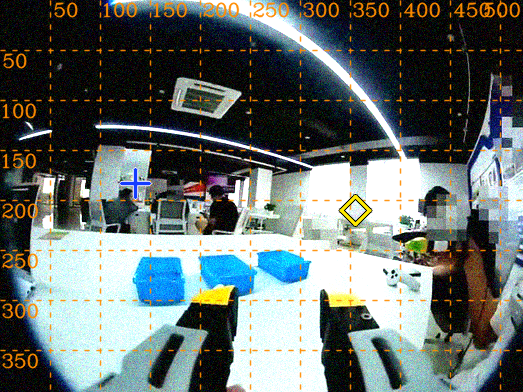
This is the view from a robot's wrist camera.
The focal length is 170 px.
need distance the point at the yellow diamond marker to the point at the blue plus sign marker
5.8 m.
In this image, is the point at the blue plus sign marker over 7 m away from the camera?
No.
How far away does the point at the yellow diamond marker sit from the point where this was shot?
4.7 m.
